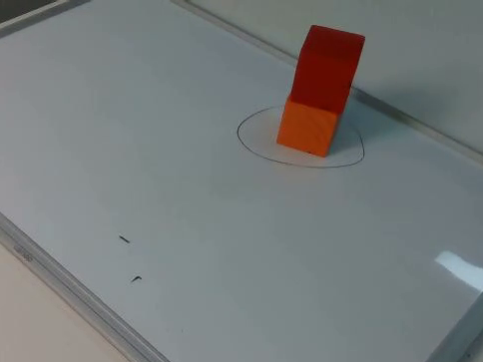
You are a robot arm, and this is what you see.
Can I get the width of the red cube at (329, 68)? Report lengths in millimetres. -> Something like 48 mm.
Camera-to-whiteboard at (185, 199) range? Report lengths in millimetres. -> 538 mm.
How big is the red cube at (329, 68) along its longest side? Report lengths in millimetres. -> 68 mm end to end.
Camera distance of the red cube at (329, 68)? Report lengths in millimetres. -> Somewhere near 523 mm.
